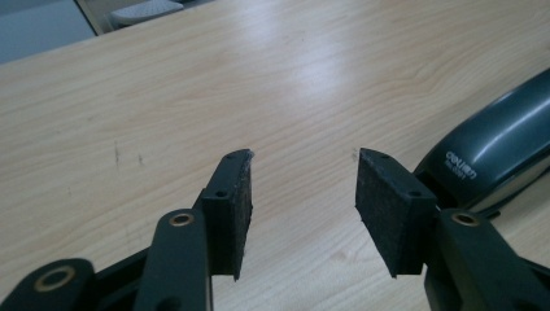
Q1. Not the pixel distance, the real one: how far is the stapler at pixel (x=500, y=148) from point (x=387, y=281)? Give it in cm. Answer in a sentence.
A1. The distance separating the stapler at pixel (x=500, y=148) and point (x=387, y=281) is roughly 10.4 centimetres.

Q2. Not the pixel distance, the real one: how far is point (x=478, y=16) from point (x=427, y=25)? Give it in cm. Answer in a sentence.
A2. The distance separating point (x=478, y=16) and point (x=427, y=25) is roughly 7.1 centimetres.

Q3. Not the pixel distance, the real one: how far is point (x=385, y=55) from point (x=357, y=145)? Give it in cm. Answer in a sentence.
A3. The distance separating point (x=385, y=55) and point (x=357, y=145) is roughly 15.0 centimetres.

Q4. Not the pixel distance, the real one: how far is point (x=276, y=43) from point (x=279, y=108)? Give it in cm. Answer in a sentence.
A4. The distance separating point (x=276, y=43) and point (x=279, y=108) is roughly 12.9 centimetres.

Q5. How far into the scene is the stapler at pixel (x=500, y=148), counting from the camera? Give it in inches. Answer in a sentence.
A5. The z-distance from the camera to the stapler at pixel (x=500, y=148) is 6.4 inches.

